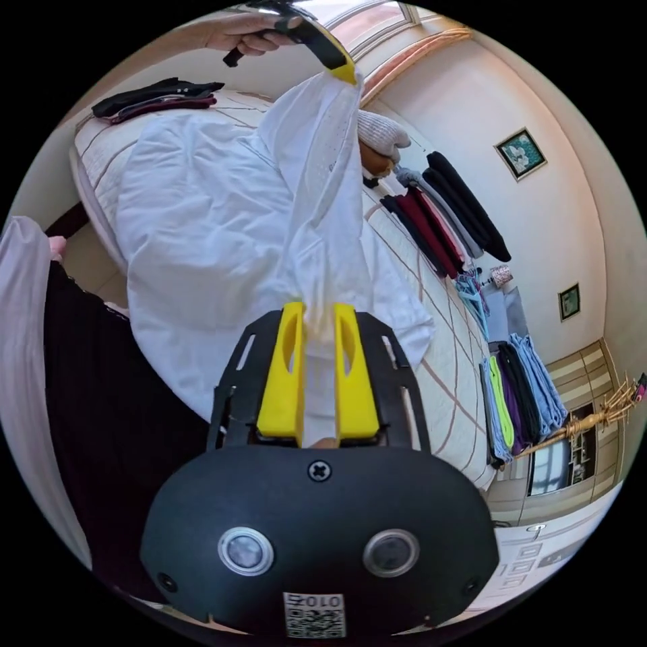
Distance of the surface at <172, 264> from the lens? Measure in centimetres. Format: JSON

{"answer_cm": 10.9}

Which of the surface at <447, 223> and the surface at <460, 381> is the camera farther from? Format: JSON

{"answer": "surface at <447, 223>"}

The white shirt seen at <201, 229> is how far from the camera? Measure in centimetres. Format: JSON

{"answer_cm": 13.0}

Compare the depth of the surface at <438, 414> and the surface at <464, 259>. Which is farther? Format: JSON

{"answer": "surface at <464, 259>"}

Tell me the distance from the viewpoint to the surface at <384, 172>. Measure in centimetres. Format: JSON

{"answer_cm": 44.5}

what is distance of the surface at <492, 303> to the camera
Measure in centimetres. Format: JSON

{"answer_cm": 162.9}

